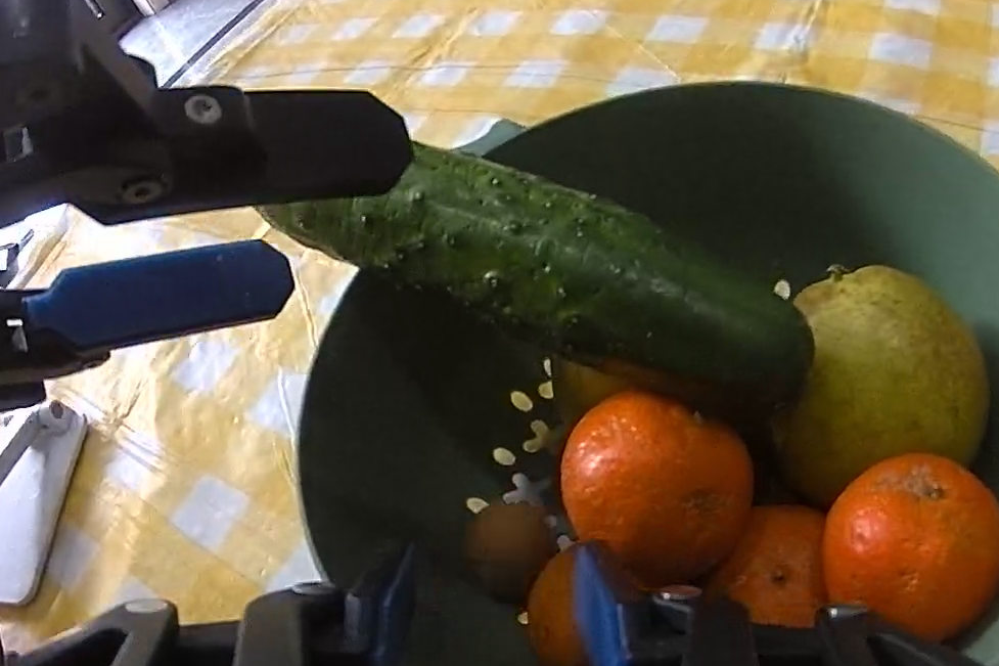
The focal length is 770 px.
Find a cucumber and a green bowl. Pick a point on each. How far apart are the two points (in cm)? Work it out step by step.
Cucumber: at (578, 275), depth ~ 16.7 cm
Green bowl: at (788, 183), depth ~ 22.4 cm
Gap across the image ~ 8.3 cm
Depth gap = 22.4 - 16.7 = 5.7 cm
Distance = sqrt(gap across the image**2 + depth gap**2) = sqrt(8.3**2 + 5.7**2) = 10.1 cm
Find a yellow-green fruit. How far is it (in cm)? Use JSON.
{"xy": [896, 376], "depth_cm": 16.3}
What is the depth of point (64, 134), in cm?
7.7
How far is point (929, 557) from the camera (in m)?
0.133
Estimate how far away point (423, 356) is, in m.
0.235
